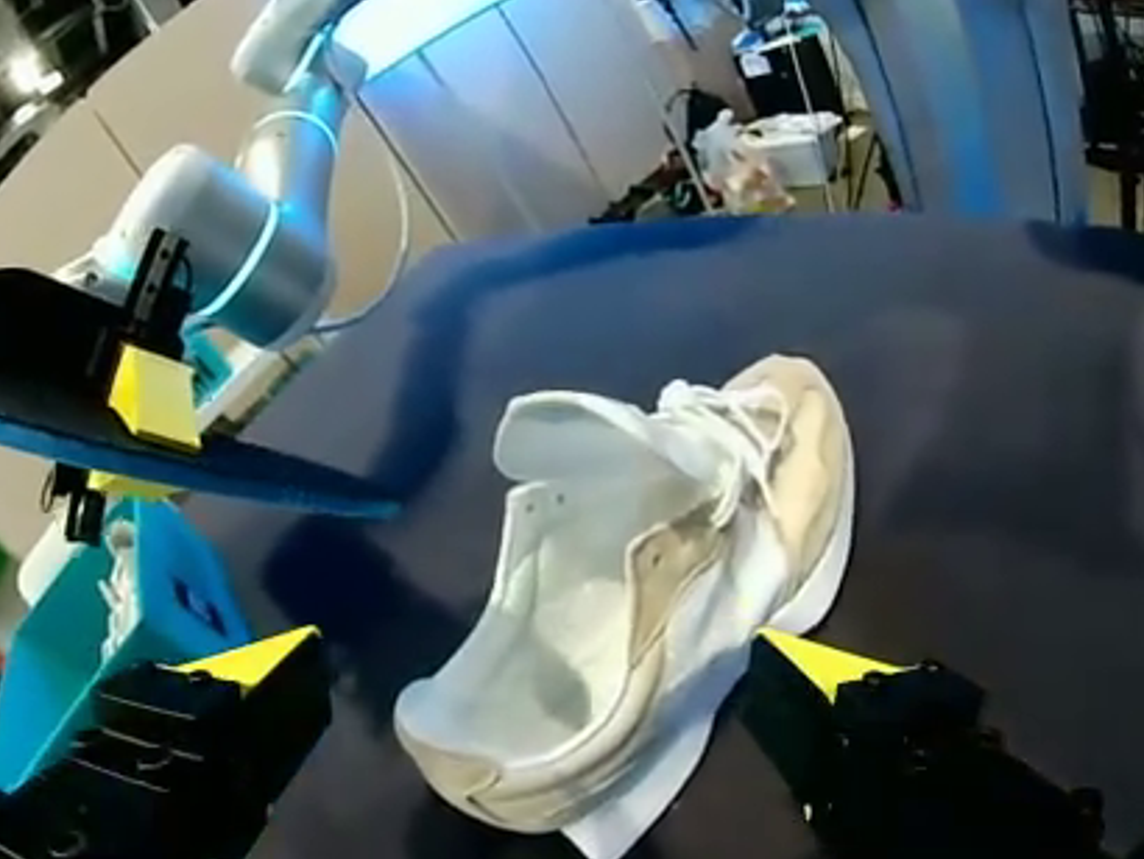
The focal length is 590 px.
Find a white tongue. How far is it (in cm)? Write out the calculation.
Location: (556, 436)
Opposite edges: (498, 436), (687, 436)
Apparent size = 687 - 498 = 189 px
Physical size ~ 7.3 cm
Depth = focal length * physical size / apparent size = 590 * 7.3 / 189 = 22.8 cm
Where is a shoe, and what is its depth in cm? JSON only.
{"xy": [679, 528], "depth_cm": 20.9}
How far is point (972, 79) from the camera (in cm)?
47.9
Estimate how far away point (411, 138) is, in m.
2.068
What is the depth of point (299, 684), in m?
0.088
